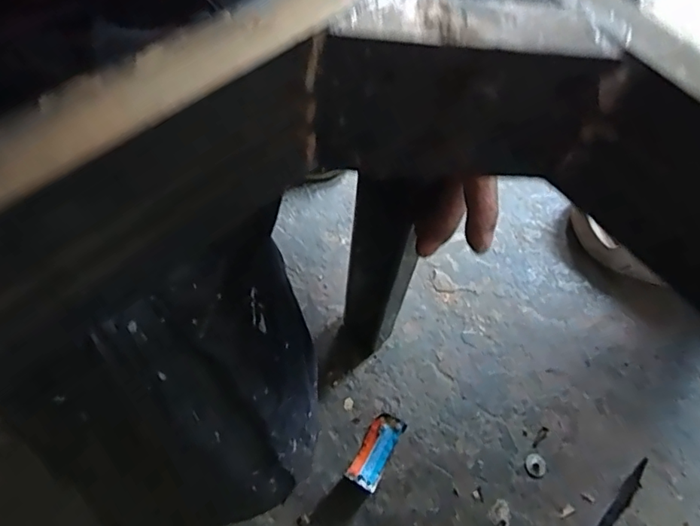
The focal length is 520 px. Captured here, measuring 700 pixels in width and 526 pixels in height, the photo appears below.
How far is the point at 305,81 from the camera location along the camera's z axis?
0.17m

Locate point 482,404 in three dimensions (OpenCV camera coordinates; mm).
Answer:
(136, 145, 541)

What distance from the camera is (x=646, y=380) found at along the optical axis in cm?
56.8

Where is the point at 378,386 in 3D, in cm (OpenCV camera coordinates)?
(3.0, 12.7, 53.8)

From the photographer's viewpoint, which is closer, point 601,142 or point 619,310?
point 601,142

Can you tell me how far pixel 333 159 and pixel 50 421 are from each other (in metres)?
0.21

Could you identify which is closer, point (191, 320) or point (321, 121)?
point (321, 121)

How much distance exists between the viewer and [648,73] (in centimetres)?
16.7

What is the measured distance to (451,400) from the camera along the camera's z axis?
539 millimetres

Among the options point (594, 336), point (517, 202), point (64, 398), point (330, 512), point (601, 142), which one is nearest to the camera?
point (601, 142)

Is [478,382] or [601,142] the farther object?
[478,382]

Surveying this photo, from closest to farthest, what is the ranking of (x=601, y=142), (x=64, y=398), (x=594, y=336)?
(x=601, y=142), (x=64, y=398), (x=594, y=336)

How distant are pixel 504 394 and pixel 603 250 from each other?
0.22 metres

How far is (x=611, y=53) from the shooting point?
0.17 meters

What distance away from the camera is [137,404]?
271 mm

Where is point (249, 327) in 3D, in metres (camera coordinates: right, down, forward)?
(-0.060, 0.038, 0.313)

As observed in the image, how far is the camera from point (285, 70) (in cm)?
16.0

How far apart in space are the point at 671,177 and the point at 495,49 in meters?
0.08

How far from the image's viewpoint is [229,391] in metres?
0.29

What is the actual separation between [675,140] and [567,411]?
43.4cm

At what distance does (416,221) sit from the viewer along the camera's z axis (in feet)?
1.06

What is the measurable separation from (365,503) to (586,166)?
1.257 feet

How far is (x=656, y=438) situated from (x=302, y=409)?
0.42m
